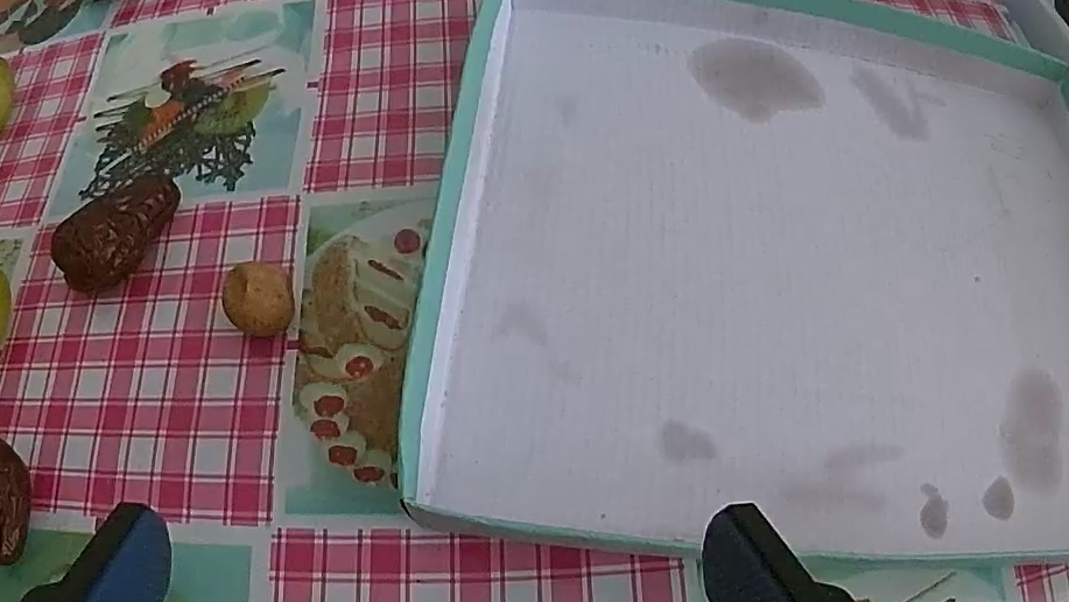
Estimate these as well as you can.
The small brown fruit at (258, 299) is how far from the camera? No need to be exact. Approximately 0.23 meters
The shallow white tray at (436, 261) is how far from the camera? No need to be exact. Approximately 0.21 meters
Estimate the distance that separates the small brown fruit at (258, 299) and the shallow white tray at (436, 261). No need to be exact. Approximately 0.06 meters
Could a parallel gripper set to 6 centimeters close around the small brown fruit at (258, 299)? Yes
